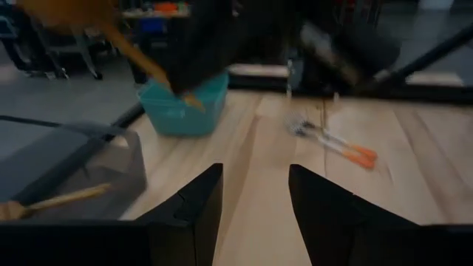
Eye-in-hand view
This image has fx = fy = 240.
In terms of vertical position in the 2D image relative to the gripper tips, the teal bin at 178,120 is further up.
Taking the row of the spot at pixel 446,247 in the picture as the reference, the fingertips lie above it.
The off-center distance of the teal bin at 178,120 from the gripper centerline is 4.6 inches left.
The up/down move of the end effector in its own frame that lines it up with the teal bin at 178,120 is 2.6 inches down.
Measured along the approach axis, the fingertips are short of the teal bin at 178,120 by 12.2 inches.
